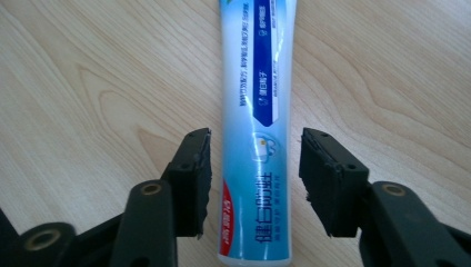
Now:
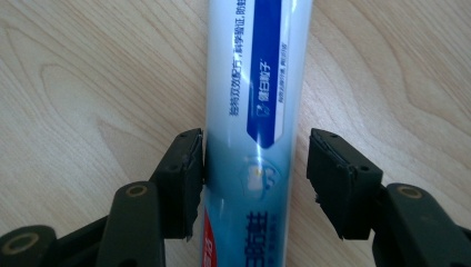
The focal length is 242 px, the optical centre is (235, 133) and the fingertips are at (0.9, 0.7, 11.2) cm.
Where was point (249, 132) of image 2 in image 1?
[254, 116]
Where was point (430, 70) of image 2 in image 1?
[386, 81]
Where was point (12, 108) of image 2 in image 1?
[74, 123]
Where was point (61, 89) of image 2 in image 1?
[113, 108]
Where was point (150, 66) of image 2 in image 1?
[180, 88]
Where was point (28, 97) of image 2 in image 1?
[88, 114]
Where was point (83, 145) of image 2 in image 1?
[125, 148]
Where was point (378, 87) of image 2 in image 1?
[350, 94]
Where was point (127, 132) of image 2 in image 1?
[160, 137]
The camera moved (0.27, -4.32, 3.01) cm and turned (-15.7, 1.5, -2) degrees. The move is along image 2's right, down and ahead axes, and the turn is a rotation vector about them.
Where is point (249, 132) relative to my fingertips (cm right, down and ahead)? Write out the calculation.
In image 1: (254, 116)
Lens distortion: small
Corrected for the turn = (254, 116) rotated by (15.7, -1.5, 2) degrees = (250, 47)
Disparity in y = 47 - 132 = -85 px
Pixels from centre = 47 - 133 = -86 px
Depth = (focal length · move down - pixels from centre · move ahead) / disparity = (242 · (-4.32) - (-86) · 3.01) / (-85) = (-1045.44 - (-258.86)) / (-85) = -786.58 / (-85) = 9.3 cm
Right of the camera = (x - centre x) · depth / focal length = (249 - 235) · 9.3 / 242 = 0.5 cm
Down from the camera = (y - centre y) · depth / focal length = (132 - 133) · 9.3 / 242 = 0.0 cm
Offset = (right, down, depth) - fingertips = (0.5, 0.0, 9.3) - (0.9, 0.7, 11.2) = (-0.4, -0.7, -1.9) cm
Would the fingertips close on that exact spot? maybe
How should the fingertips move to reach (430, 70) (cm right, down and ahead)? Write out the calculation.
In image 1: (386, 81)
Lens distortion: small
Corrected for the turn = (386, 81) rotated by (15.7, -1.5, 2) degrees = (395, 13)
Disparity in y = 13 - 70 = -57 px
Pixels from centre = 13 - 133 = -120 px
Depth = (focal length · move down - pixels from centre · move ahead) / disparity = (242 · (-4.32) - (-120) · 3.01) / (-57) = (-1045.44 - (-361.2)) / (-57) = -684.24 / (-57) = 12.0 cm
Right of the camera ≈ 9.8 cm
Down from the camera ≈ -3.2 cm
Offset = (right, down, depth) - fingertips = (9.8, -3.2, 12.0) - (0.9, 0.7, 11.2) = (8.9, -3.9, 0.8) cm
Would the fingertips close on that exact spot? no
